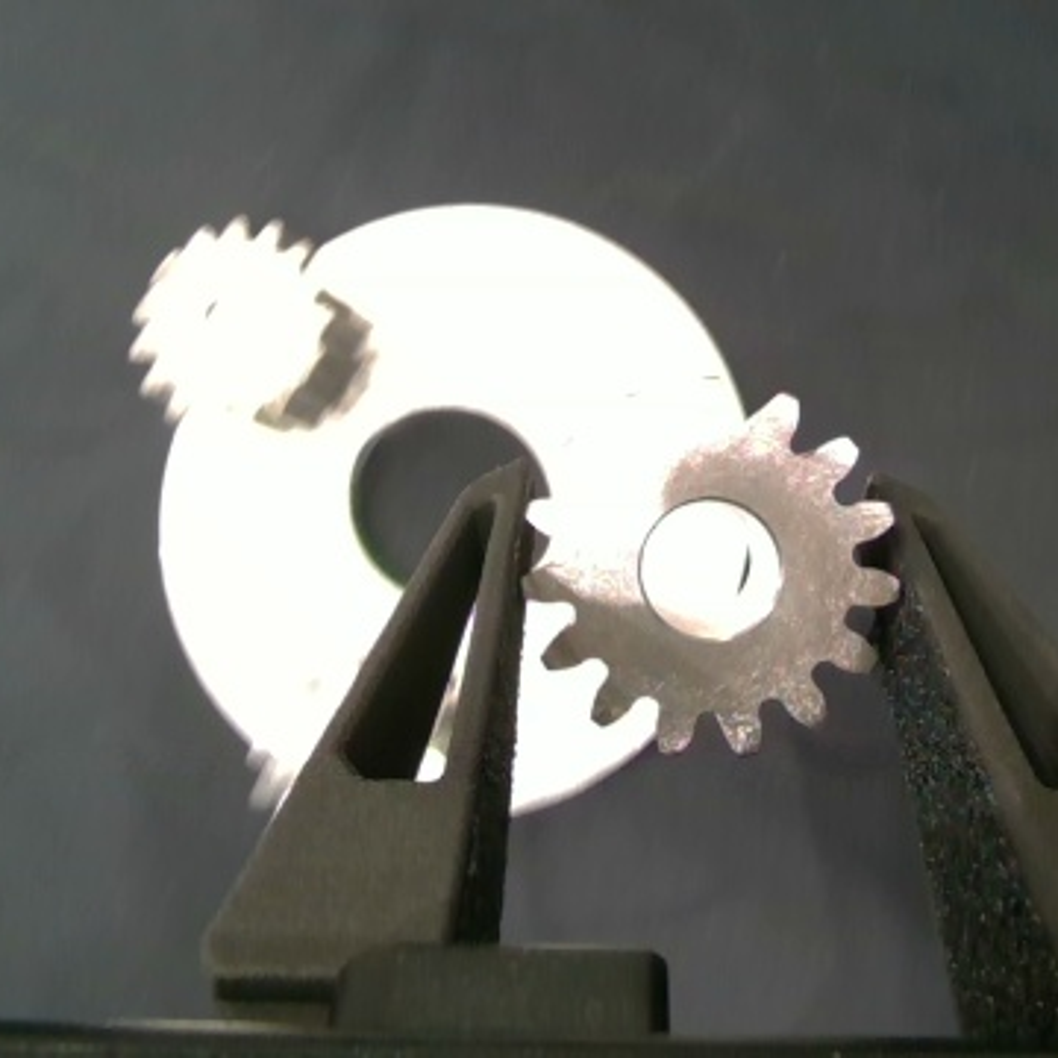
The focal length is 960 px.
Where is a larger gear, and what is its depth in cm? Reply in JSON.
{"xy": [706, 674], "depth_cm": 10.6}
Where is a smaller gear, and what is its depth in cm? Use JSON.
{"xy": [227, 312], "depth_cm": 20.3}
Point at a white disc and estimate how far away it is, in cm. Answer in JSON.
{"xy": [536, 333], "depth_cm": 23.0}
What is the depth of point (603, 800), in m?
0.23
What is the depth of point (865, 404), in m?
0.23
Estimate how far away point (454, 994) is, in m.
0.06
